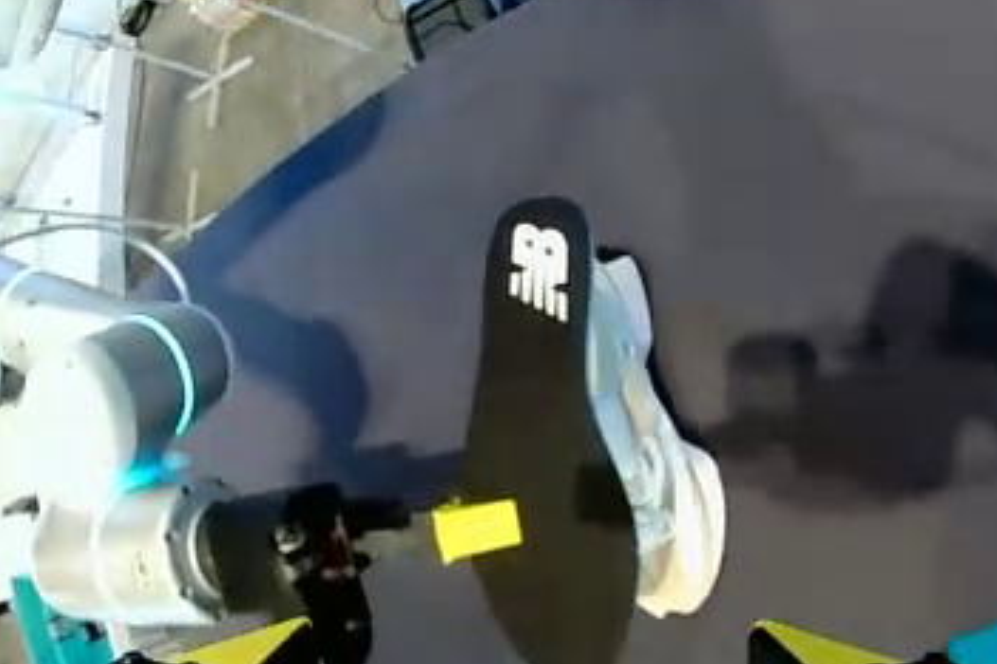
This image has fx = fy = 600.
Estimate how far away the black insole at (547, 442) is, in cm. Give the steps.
Real size ≈ 7.0 cm
Edge pixels: (463, 455), (598, 435)
Size in pixels = √((598 − 463)² + (455 − 435)²) = 136 px
Distance from the camera = focal length × real size / size in pixels = 600 × 7.0 / 136 = 30.9 cm
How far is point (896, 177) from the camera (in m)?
0.37
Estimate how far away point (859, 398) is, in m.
0.40
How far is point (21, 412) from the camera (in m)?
0.31
